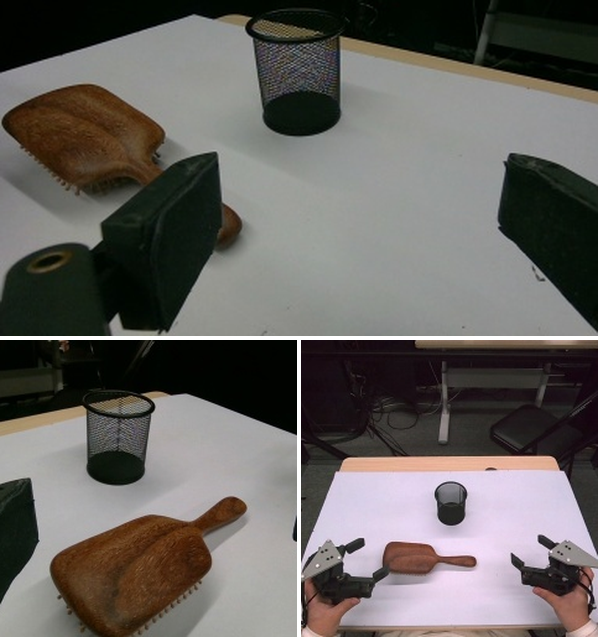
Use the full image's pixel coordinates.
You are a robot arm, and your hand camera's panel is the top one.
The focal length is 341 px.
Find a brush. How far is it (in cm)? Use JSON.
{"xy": [86, 138], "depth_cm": 26.2}
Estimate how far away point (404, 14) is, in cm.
199.9
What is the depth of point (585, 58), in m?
1.415
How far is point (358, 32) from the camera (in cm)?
200.5
